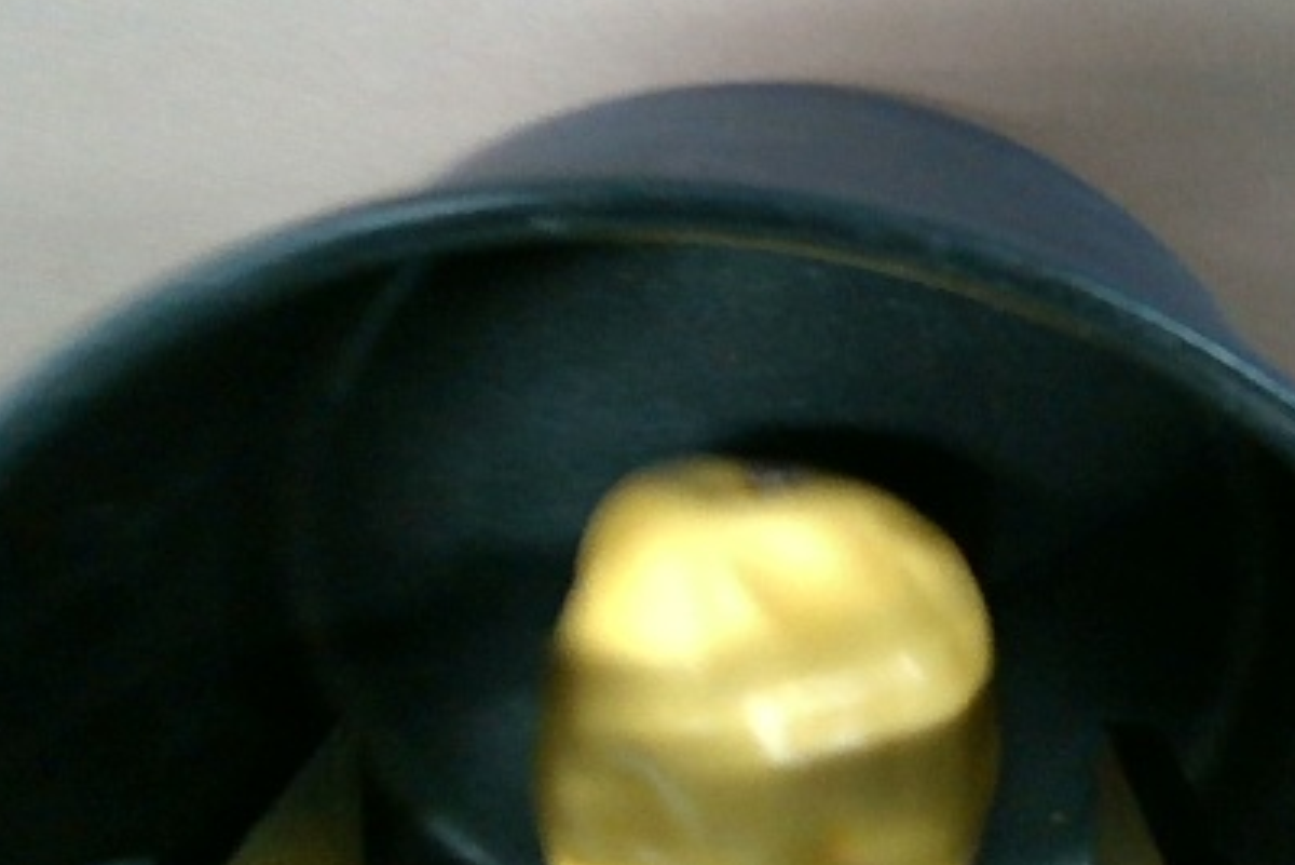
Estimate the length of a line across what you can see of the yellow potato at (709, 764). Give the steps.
True size ≈ 5.9 cm
Edge pixels: (539, 764), (998, 764)
Size in the image = 998 - 539 = 459 px
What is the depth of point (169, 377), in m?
0.15
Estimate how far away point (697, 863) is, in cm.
15.0
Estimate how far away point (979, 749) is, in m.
0.16
